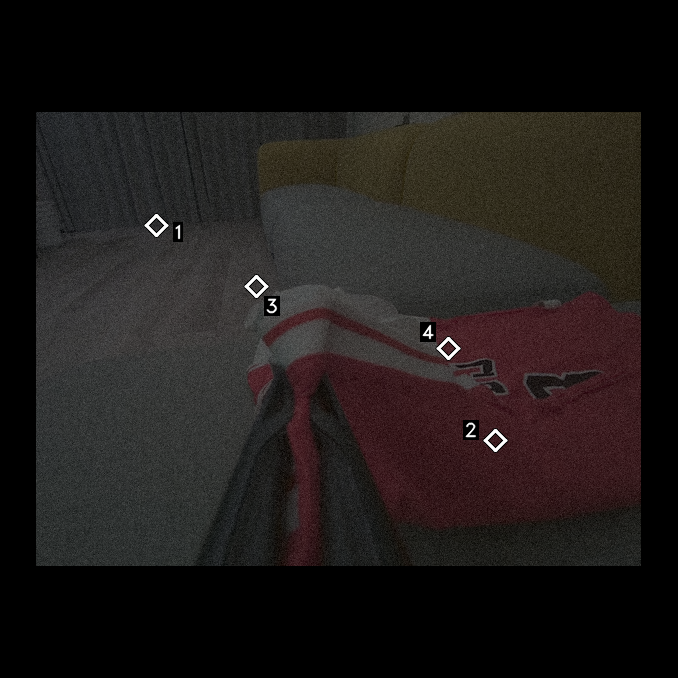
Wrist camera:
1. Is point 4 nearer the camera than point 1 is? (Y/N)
Y
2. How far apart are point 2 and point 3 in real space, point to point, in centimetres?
145.4
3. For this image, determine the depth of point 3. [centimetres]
148.2
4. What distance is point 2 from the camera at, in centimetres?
14.0
